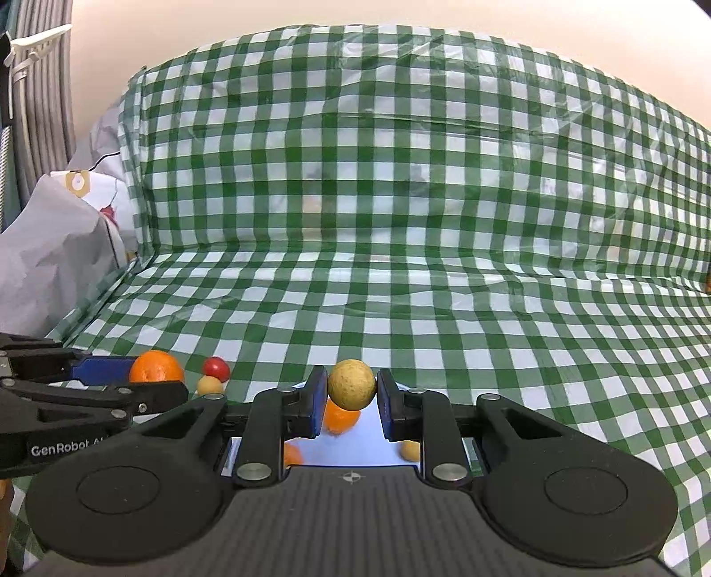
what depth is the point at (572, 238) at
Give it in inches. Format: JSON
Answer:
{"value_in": 21.4}
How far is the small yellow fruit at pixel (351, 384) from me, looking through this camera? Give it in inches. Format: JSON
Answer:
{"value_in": 5.2}
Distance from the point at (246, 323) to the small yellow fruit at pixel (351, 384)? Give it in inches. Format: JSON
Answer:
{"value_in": 13.1}
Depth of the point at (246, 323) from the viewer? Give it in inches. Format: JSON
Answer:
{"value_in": 17.0}
